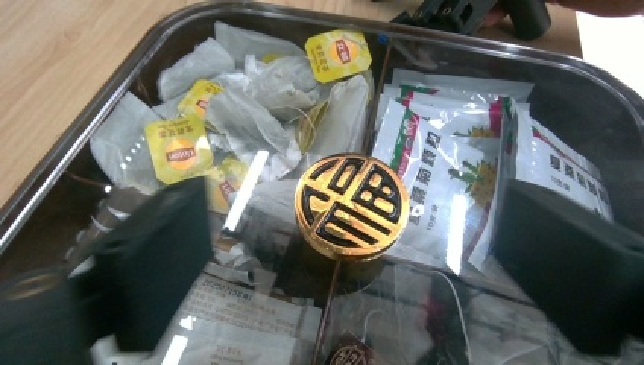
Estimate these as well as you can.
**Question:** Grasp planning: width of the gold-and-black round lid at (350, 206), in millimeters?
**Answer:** Around 32 mm

